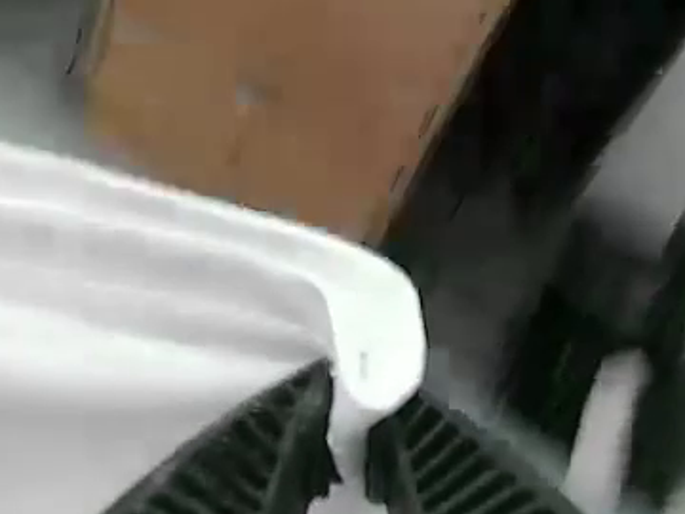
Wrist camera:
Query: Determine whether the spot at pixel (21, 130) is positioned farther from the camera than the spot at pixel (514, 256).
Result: nope
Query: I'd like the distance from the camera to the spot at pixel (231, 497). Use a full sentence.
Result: The camera is separated from the spot at pixel (231, 497) by 99 millimetres.
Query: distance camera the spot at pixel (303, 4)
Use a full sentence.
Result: The depth of the spot at pixel (303, 4) is 1064 millimetres.
